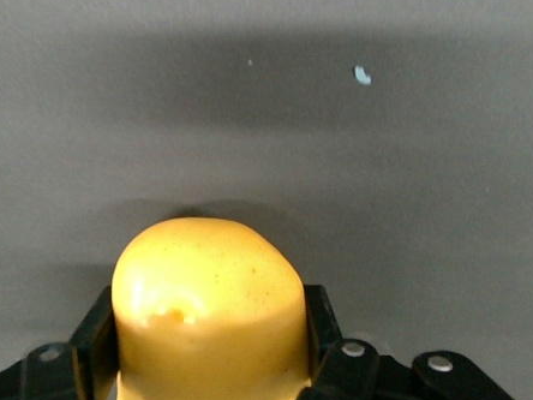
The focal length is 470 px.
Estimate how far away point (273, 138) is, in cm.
15.3
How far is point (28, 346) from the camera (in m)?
0.178
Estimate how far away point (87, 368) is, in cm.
11.9
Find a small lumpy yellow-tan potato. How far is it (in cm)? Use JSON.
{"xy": [210, 302], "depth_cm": 12.2}
